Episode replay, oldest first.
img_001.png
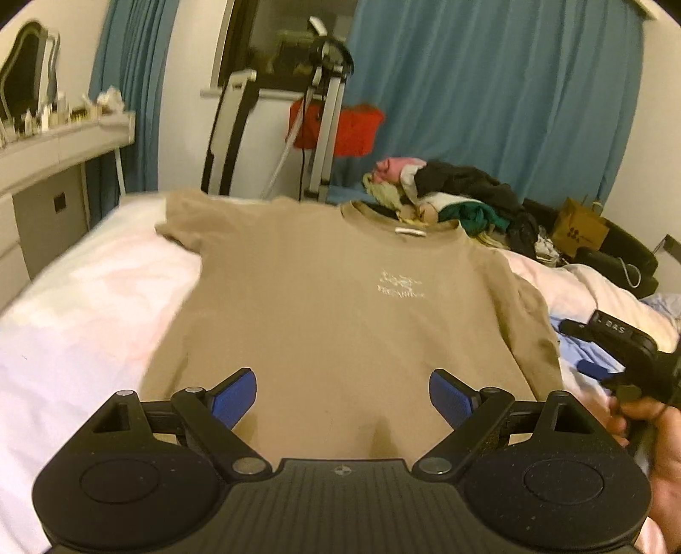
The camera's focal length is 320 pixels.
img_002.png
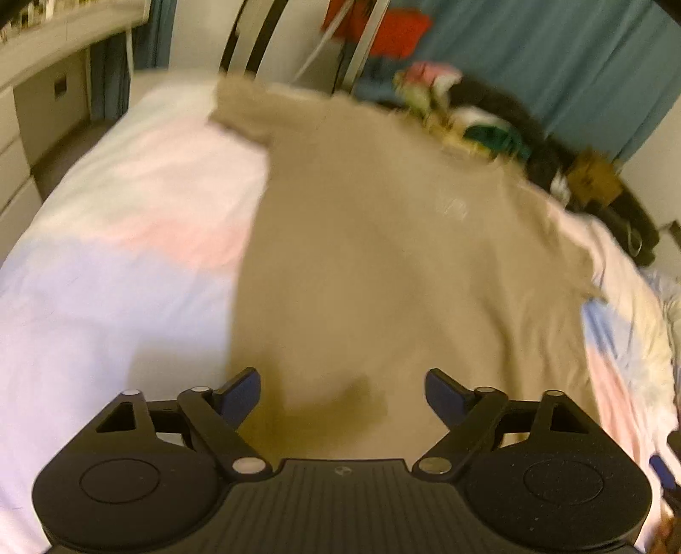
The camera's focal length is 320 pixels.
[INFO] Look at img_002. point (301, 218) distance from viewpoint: 28.0 cm
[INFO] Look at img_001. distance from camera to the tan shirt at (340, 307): 34.0 cm
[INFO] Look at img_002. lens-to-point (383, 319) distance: 25.1 cm
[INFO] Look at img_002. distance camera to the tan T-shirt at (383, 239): 30.2 cm
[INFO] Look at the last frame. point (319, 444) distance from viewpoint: 18.3 cm
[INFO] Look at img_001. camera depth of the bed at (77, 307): 24.2 cm
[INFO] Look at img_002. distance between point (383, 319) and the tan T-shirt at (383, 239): 9.0 cm
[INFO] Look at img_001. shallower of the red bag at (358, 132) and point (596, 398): Point (596, 398)
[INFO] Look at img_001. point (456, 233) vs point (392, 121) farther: Point (392, 121)
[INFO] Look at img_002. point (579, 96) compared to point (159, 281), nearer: Point (159, 281)
